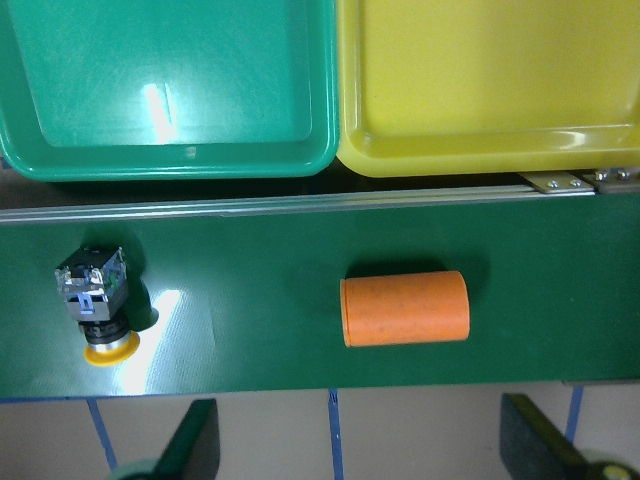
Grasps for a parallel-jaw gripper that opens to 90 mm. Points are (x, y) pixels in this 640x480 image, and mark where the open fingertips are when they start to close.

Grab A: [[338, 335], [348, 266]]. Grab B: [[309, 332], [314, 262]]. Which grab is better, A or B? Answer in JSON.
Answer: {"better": "A", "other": "misses"}

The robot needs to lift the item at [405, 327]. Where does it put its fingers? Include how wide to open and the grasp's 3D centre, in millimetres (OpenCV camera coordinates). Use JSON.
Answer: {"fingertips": [[397, 249], [402, 347]], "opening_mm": 80, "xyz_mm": [55, 43, 326]}

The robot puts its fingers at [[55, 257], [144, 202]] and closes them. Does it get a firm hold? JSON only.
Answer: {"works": false, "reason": "slips"}

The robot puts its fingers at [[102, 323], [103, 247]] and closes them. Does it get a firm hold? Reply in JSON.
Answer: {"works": false, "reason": "finger_hits_object"}

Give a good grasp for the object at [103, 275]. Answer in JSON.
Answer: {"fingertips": [[62, 245], [141, 282]]}

